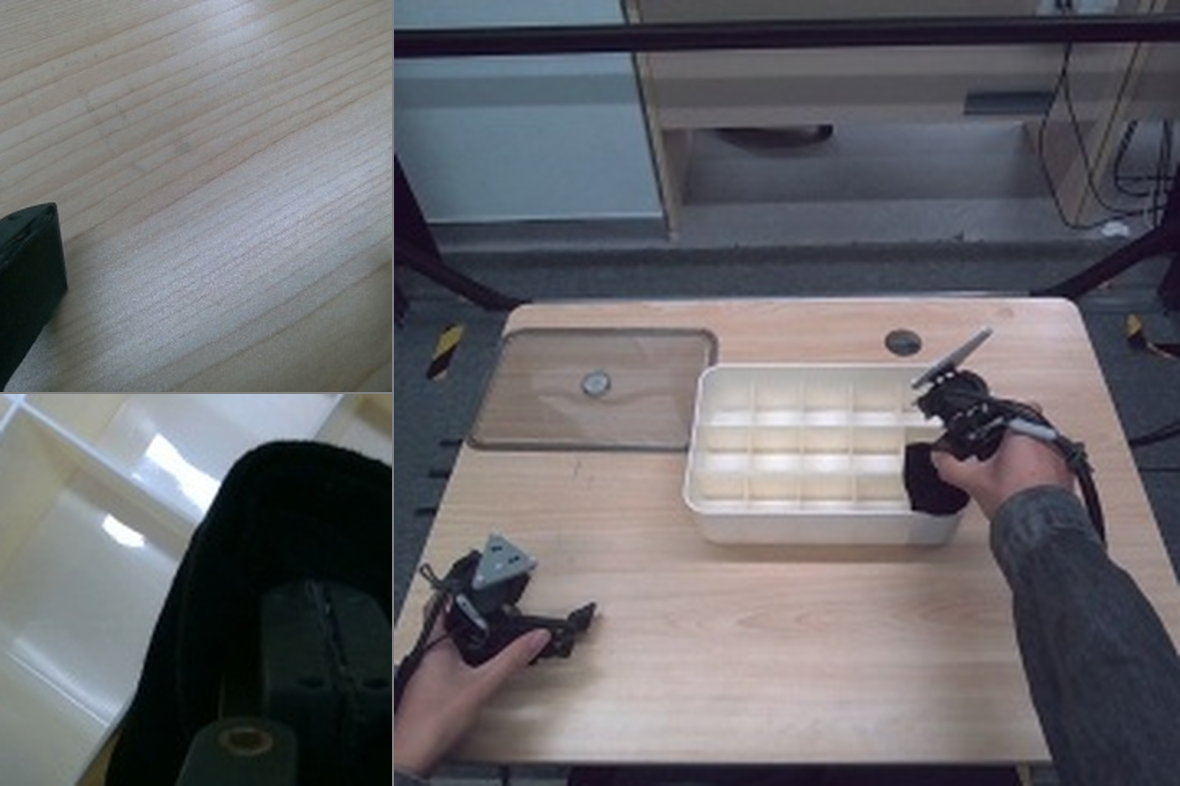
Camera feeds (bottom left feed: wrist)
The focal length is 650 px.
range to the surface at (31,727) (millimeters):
170
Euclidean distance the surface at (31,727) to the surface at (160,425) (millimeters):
91
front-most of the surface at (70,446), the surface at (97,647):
surface at (70,446)
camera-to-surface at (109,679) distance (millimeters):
186
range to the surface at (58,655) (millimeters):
187
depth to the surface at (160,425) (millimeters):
190
